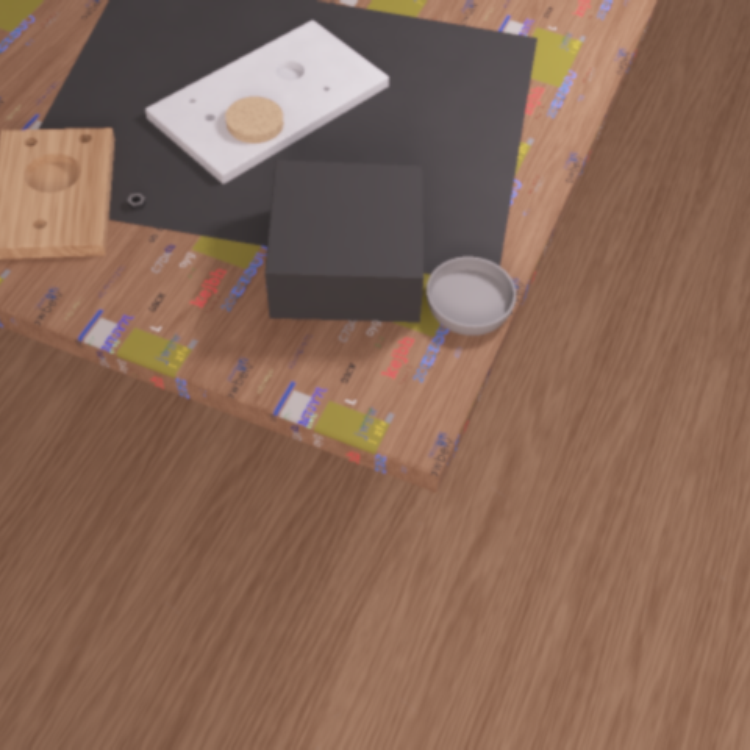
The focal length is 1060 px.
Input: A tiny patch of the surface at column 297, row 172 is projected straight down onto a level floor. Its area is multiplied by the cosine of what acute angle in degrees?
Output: 0
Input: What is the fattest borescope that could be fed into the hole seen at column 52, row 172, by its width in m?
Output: 0.047
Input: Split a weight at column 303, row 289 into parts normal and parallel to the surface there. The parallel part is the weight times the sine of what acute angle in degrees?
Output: 90
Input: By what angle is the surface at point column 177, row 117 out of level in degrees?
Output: 0
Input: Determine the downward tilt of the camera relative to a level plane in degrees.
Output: 56
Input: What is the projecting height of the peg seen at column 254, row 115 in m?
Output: 0.010
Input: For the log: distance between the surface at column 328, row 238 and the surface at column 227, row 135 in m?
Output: 0.195
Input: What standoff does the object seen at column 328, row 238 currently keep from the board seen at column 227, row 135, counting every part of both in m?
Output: 0.055
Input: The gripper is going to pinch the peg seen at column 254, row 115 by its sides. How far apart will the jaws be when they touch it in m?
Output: 0.052
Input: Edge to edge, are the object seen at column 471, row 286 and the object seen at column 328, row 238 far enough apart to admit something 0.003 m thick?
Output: Yes
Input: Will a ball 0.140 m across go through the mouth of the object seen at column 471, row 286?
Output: No
